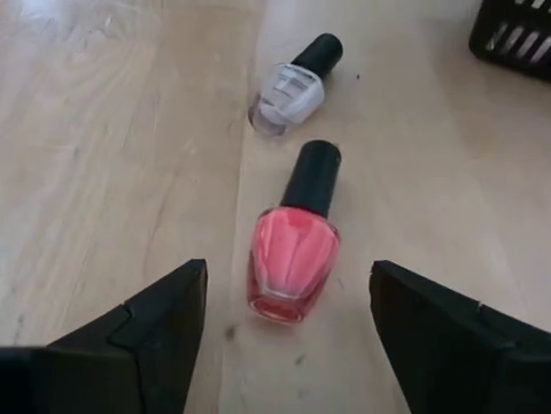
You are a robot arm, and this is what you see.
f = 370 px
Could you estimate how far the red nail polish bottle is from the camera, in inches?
about 4.0 inches

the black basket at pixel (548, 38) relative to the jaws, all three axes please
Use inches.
4.7 inches to the right, 2.7 inches up, 3.3 inches forward

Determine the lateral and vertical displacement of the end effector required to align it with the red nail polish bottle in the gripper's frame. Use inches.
0.1 inches to the right, 0.4 inches up

